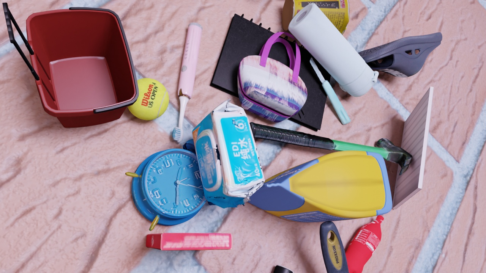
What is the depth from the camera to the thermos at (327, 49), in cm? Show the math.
Opposite edges: (297, 13), (368, 90)
Physical size across the view ≈ 20.5 cm
Apparent size = √((368 − 297)² + (90 − 13)²) = 105 px
Focal length ≈ 350 px
Depth = focal length × physical size / apparent size = 350 × 20.5 / 105 = 68.3 cm
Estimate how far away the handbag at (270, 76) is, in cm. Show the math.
Opposite edges: (276, 32), (275, 122)
Physical size across the view ≈ 16.5 cm
Apparent size = √((276 − 275)² + (122 − 32)²) = 90 px
Depth = focal length × physical size / apparent size = 350 × 16.5 / 90 = 64.2 cm
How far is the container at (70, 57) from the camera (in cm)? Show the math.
Opposite edges: (10, 40), (127, 41)
Physical size across the view ≈ 15.2 cm
Apparent size = √((127 − 10)² + (41 − 40)²) = 117 px
Depth = focal length × physical size / apparent size = 350 × 15.2 / 117 = 45.5 cm
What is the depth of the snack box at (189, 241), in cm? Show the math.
Opposite edges: (146, 241), (232, 241)
Physical size across the view ≈ 11.7 cm
Apparent size = 232 − 146 = 86 px
Depth = focal length × physical size / apparent size = 350 × 11.7 / 86 = 47.6 cm
